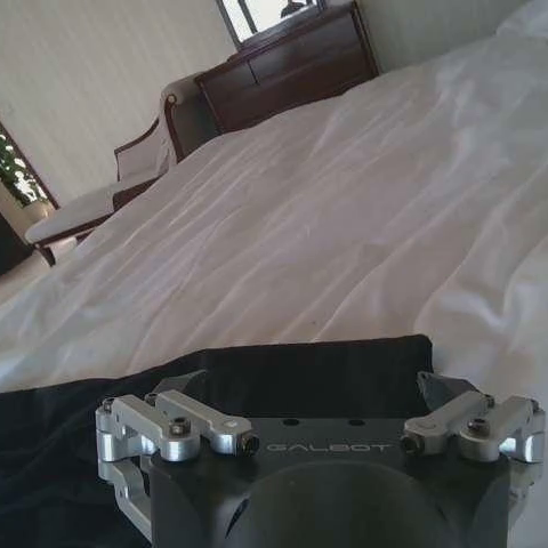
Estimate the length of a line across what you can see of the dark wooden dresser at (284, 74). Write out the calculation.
True size: about 112.5 cm
Edge pixels: (211, 109), (365, 36)
Apparent size = sqrt((365 - 211)^2 + (109 - 36)^2) = 170 px
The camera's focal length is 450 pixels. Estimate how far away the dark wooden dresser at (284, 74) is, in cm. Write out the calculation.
Depth = focal length * true size / apparent size = 450 * 112.5 / 170 = 297.8 cm
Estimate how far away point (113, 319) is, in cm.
59.6
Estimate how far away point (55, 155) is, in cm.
410.7
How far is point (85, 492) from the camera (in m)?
0.331
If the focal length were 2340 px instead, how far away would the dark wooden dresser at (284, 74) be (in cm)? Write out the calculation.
Depth = focal length * true size / apparent size = 2340 * 112.5 / 170 = 1548.5 cm
